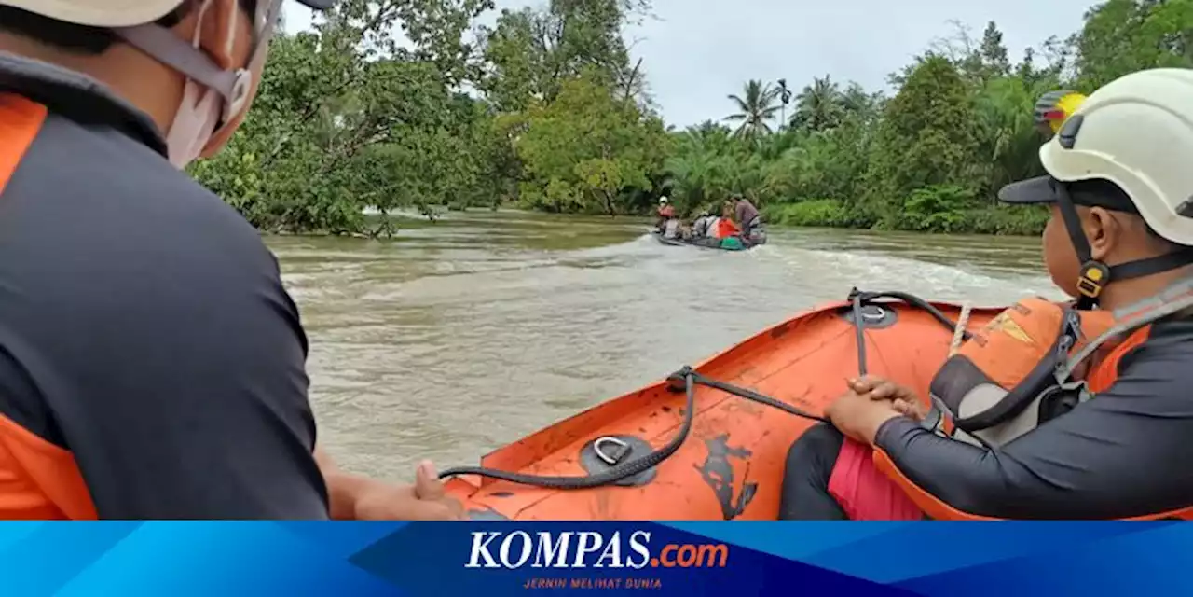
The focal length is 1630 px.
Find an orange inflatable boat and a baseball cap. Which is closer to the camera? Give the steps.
Orange inflatable boat: at (714, 419), depth ~ 232.9 cm
Baseball cap: at (1074, 190), depth ~ 201.3 cm
Compare the depths: 201.3 < 232.9
Closer to the camera: baseball cap
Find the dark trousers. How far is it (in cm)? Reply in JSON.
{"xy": [812, 477], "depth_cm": 218.4}
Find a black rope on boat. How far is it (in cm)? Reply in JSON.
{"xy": [690, 410], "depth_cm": 232.7}
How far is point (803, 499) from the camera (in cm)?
216.6
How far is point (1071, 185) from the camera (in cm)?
201.7
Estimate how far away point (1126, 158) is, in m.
1.939
